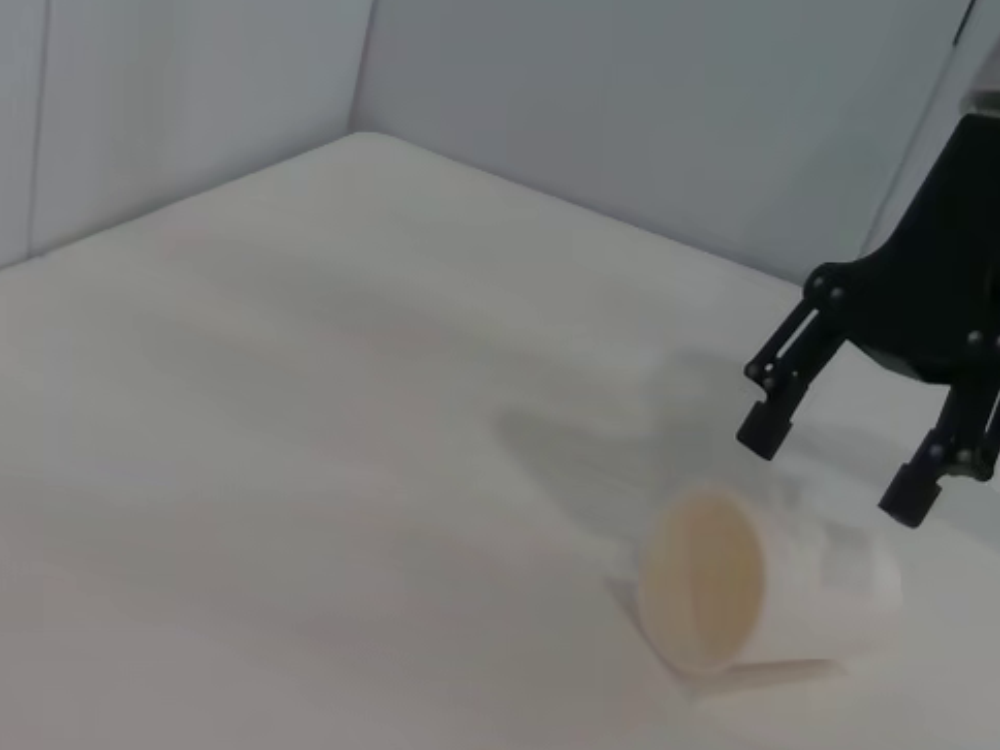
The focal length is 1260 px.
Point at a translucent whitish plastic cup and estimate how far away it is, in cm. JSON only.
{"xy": [751, 581], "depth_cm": 47.3}
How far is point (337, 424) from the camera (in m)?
0.584
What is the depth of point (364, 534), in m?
0.515
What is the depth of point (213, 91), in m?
0.748
